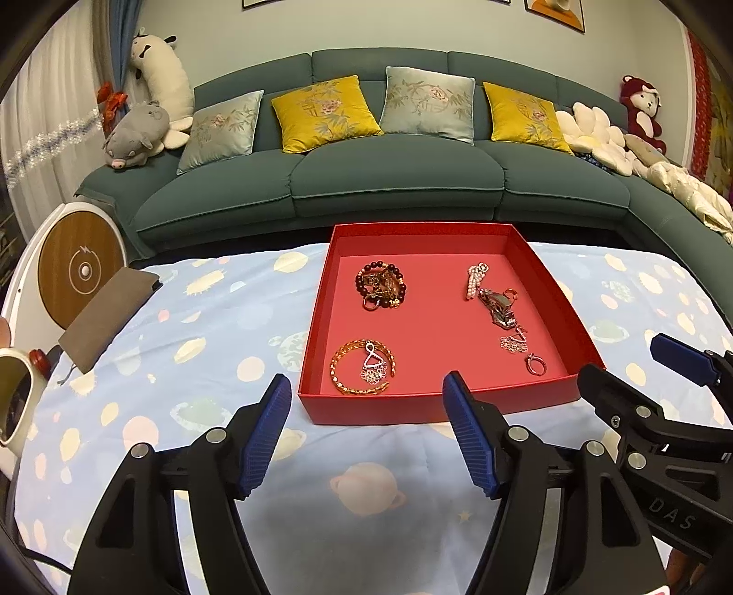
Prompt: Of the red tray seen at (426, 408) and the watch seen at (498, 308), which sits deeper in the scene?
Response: watch

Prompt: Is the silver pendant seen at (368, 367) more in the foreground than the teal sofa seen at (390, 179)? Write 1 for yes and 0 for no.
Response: 1

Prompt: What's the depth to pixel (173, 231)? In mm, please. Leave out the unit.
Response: 863

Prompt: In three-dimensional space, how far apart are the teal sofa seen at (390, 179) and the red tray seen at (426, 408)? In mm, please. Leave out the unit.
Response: 776

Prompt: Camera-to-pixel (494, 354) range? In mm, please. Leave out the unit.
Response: 251

